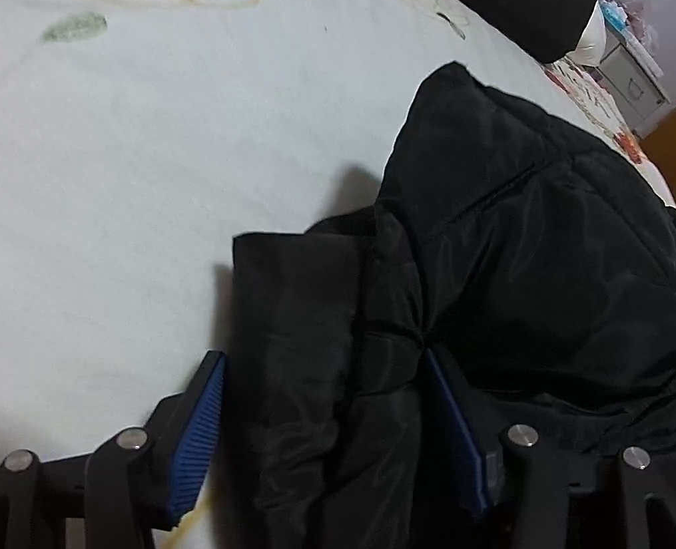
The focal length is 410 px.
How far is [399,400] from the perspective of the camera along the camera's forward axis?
0.332ft

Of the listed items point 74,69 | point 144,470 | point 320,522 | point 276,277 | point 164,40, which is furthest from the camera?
point 164,40

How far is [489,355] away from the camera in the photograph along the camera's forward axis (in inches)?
4.99

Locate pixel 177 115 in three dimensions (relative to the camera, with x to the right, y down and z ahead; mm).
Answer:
(-68, -67, 155)

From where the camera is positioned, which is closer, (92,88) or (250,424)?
(250,424)

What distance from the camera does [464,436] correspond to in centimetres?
7.9

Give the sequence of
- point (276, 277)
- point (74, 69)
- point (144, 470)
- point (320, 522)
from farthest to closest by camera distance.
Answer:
point (74, 69), point (276, 277), point (320, 522), point (144, 470)

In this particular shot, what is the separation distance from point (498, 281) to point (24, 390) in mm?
143

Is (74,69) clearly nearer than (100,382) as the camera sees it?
No

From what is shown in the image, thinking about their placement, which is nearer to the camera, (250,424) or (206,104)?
(250,424)

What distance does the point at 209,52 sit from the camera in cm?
18.4

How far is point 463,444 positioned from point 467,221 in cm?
7.3

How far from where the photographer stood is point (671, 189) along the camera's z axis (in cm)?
156.6

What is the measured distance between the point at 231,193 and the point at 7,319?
93 millimetres

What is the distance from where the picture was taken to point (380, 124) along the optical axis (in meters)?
0.22

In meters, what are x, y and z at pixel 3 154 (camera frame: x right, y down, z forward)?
(-0.121, -0.042, 0.107)

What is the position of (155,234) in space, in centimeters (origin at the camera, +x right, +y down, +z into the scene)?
(-6.1, -1.3, 12.7)

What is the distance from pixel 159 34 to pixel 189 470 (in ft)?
0.67

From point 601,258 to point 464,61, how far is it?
1.055ft

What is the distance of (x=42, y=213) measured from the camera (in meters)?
0.11

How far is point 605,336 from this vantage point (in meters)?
0.12

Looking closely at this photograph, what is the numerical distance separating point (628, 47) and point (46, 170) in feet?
5.24

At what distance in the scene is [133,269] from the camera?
4.62 inches
